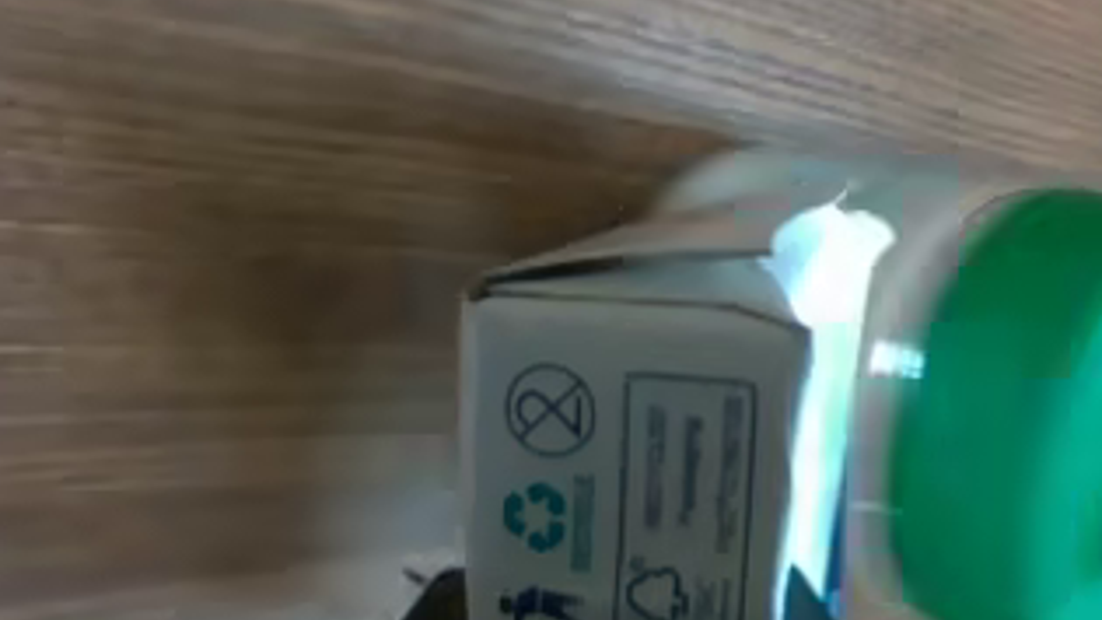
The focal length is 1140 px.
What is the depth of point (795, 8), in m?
0.22
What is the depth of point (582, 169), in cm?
19.1
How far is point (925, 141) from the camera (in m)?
0.25
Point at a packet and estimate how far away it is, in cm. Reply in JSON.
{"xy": [631, 513], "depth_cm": 7.7}
